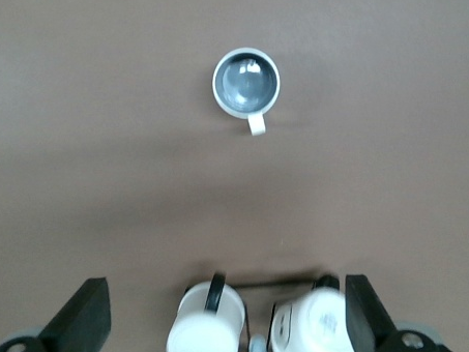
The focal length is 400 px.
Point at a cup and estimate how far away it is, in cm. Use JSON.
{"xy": [204, 336], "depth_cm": 48.3}
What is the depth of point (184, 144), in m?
0.59
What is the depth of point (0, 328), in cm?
64.6
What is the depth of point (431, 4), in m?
0.56
